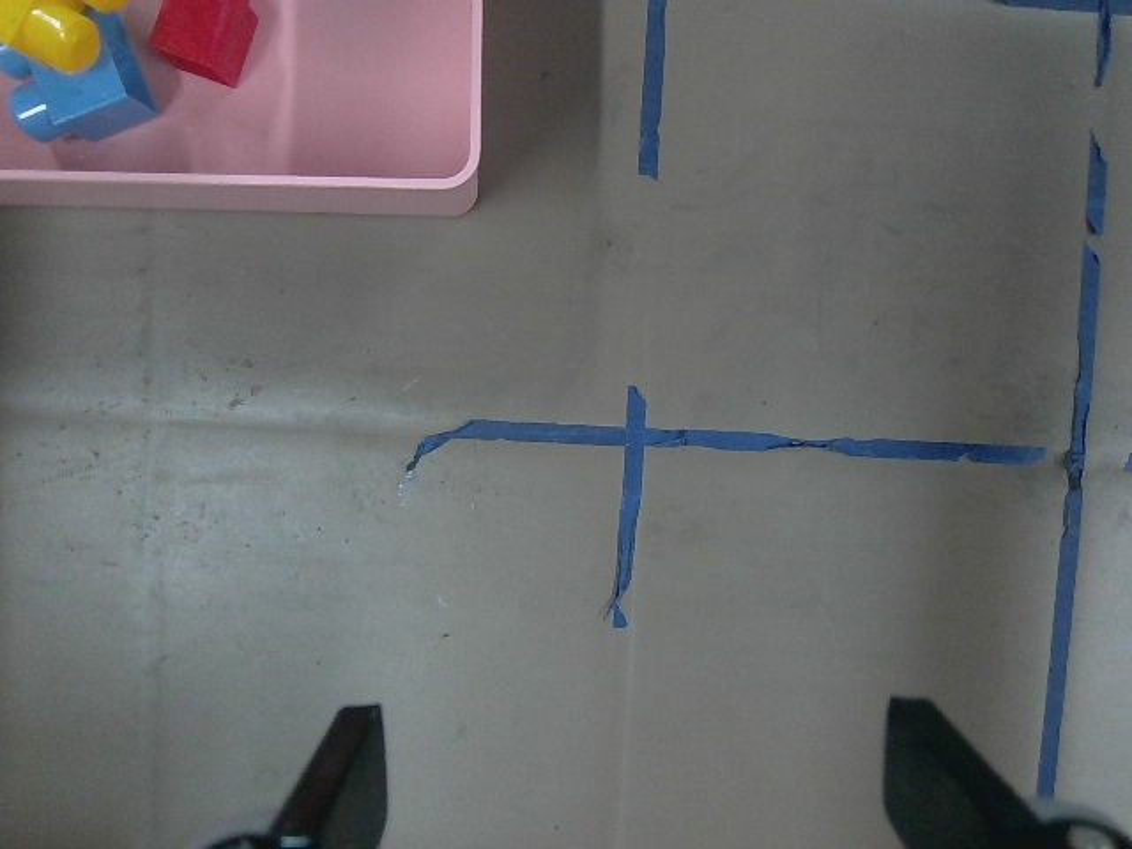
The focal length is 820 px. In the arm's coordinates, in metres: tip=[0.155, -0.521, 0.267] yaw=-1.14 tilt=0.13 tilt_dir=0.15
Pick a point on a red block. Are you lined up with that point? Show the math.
Red block: pixel (202, 36)
Going straight down, the gripper lands at: (576, 540)
Gap right in the picture ≈ -0.169 m
Gap up in the picture ≈ 0.243 m
Picture right, in the arm's axes = (cos(yaw), sin(yaw)) = (cos(-1.14), sin(-1.14)) = (0.418, -0.909)
Picture up, in the arm's axes = (-sin(yaw), cos(yaw)) = (0.909, 0.418)
Move = gap right × picture right + gap up × picture up = -0.169 × (0.418, -0.909) + 0.243 × (0.909, 0.418) = (0.150, 0.255) m
Goal = tip + move = (0.155, -0.521) + (0.150, 0.255) = (0.305, -0.266) m
Length of the move = √(0.150² + 0.255²) = 0.296 m
Lined up (within 0.02 m)? 0.296 ≥ 0.02, so no
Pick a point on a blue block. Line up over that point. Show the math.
Blue block: pixel (92, 105)
Going straight down, the gripper lands at: (576, 540)
Gap right in the picture ≈ -0.220 m
Gap up in the picture ≈ 0.212 m
Picture right, in the arm's axes = (cos(yaw), sin(yaw)) = (cos(-1.14), sin(-1.14)) = (0.418, -0.909)
Picture up, in the arm's axes = (-sin(yaw), cos(yaw)) = (0.909, 0.418)
Move = gap right × picture right + gap up × picture up = -0.220 × (0.418, -0.909) + 0.212 × (0.909, 0.418) = (0.101, 0.289) m
Goal = tip + move = (0.155, -0.521) + (0.101, 0.289) = (0.256, -0.232) m
Length of the move = √(0.101² + 0.289²) = 0.306 m
Lined up before the move (within 0.02 m)? 0.306 ≥ 0.02, so no
